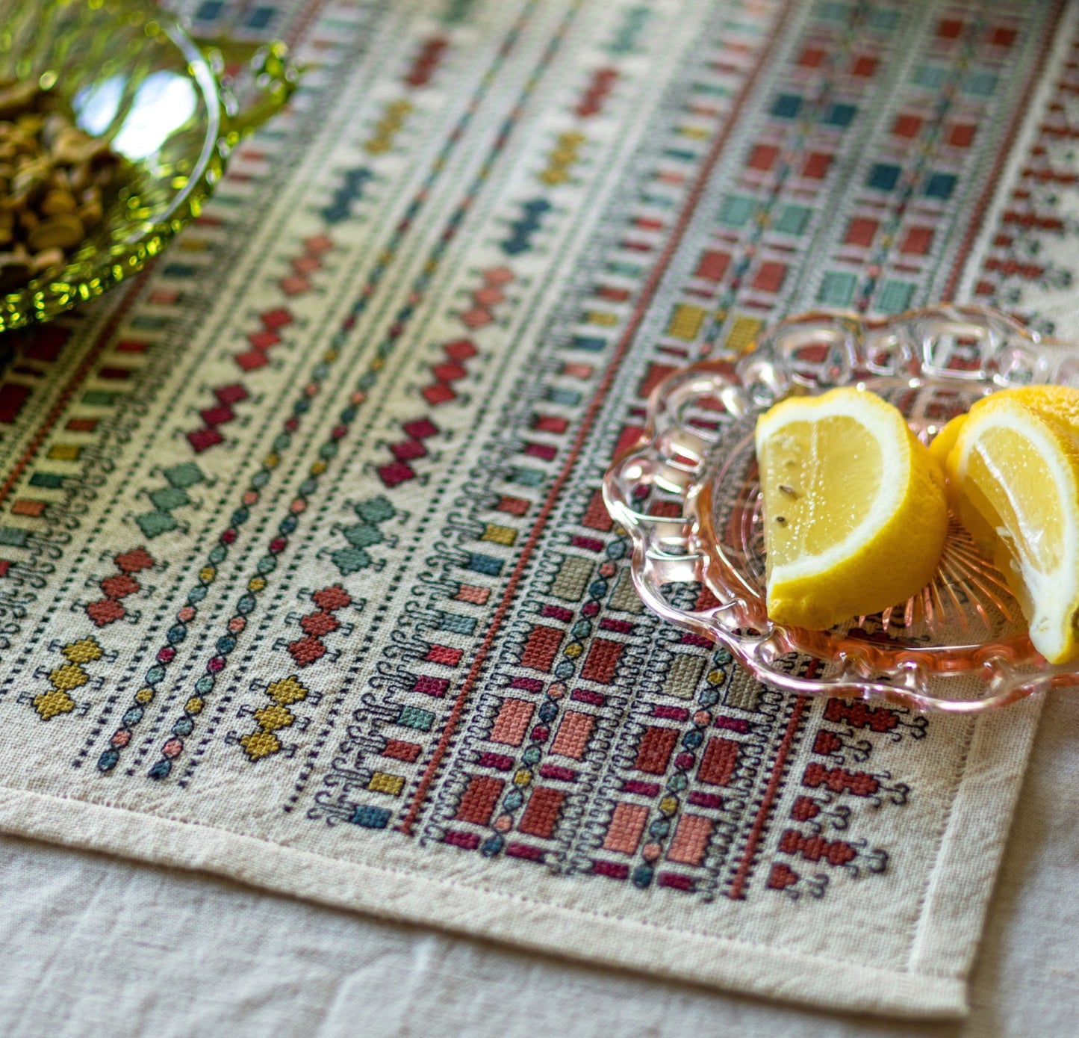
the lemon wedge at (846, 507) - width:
4.6 cm
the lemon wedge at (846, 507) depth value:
49.7 cm
